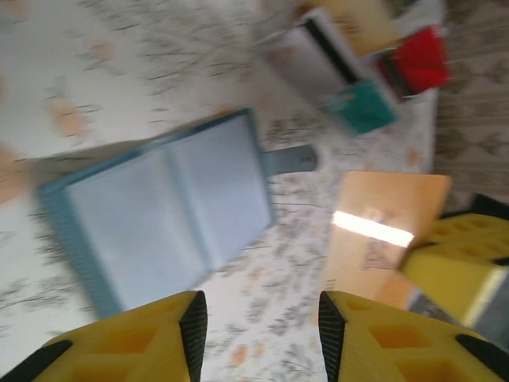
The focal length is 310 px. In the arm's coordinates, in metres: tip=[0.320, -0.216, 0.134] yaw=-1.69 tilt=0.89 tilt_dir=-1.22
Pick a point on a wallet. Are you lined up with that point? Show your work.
Wallet: at (151, 219)
Spot straight below the gripper: (115, 245)
Gap right in the image ≈ 0.022 m
Gap up in the image ≈ 0.011 m
Image right, in the arm's axes = (cos(yaw), sin(yaw)) = (cos(-1.69), sin(-1.69)) = (-0.119, -0.993)
Image up, in the arm's axes = (-sin(yaw), cos(yaw)) = (0.993, -0.119)
Move = gap right × image right + gap up × image up = 0.022 × (-0.119, -0.993) + 0.011 × (0.993, -0.119) = (0.008, -0.023) m
New position = tip + move = (0.320, -0.216) + (0.008, -0.023) = (0.328, -0.239) m
Length of the move = √(0.008² + (-0.023)²) = 0.024 m
Lined up (within 0.02 m)? 0.024 ≥ 0.02, so no
